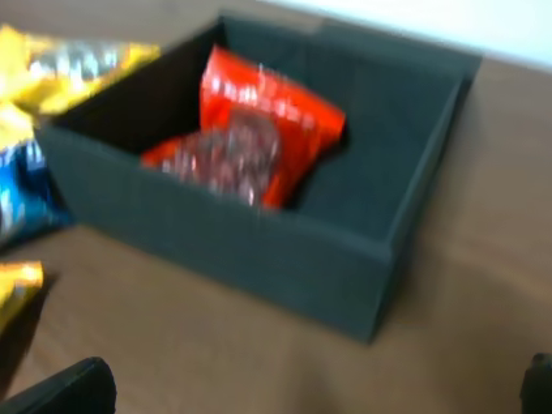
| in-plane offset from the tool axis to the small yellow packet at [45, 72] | 9 inches left; 2 inches up |
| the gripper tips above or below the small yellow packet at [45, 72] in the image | below |
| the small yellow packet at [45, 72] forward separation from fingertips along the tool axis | 12 inches |
